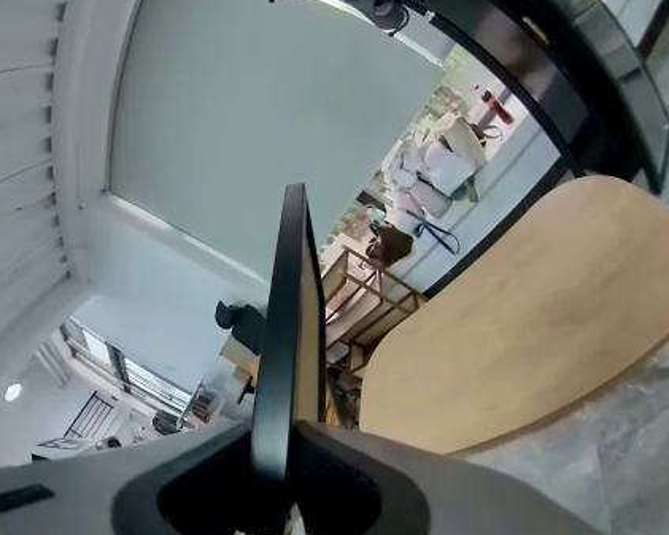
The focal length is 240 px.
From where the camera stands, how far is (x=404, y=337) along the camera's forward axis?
0.84m

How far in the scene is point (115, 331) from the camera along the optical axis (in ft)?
7.08

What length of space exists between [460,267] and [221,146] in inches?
62.30

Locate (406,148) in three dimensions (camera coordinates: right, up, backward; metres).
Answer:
(0.370, 0.598, -1.199)

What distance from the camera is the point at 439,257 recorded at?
137.4cm

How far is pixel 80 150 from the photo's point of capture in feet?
3.60

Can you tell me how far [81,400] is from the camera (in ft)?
11.47

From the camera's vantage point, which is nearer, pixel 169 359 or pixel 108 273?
pixel 108 273

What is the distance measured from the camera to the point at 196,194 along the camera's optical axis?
150.5 centimetres

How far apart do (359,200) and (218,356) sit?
191.2 cm

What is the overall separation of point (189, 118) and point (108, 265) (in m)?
1.54

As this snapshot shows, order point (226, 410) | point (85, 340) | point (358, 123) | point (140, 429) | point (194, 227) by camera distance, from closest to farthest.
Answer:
point (358, 123) → point (194, 227) → point (226, 410) → point (85, 340) → point (140, 429)

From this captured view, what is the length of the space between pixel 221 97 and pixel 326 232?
1.04 meters

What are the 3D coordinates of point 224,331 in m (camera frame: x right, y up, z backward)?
(-0.939, -0.540, -1.879)

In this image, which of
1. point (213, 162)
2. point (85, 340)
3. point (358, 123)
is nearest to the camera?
point (358, 123)

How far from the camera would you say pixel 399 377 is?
735 mm

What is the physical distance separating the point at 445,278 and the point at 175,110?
194.7 cm

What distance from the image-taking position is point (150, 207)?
1.56 metres

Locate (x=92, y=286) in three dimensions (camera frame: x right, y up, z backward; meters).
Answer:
(-2.545, -0.106, -1.778)

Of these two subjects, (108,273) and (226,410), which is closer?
(108,273)

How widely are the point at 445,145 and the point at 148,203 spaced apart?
2.01m

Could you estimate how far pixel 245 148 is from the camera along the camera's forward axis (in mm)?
1342

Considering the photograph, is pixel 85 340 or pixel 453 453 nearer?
pixel 453 453
